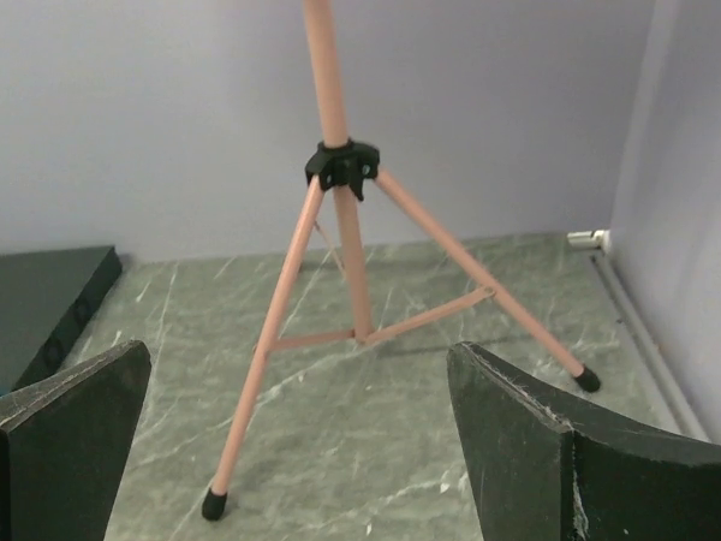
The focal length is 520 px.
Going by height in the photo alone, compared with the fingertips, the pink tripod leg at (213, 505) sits lower.
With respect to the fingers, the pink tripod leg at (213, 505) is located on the left.
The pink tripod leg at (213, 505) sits 18 inches from the camera.
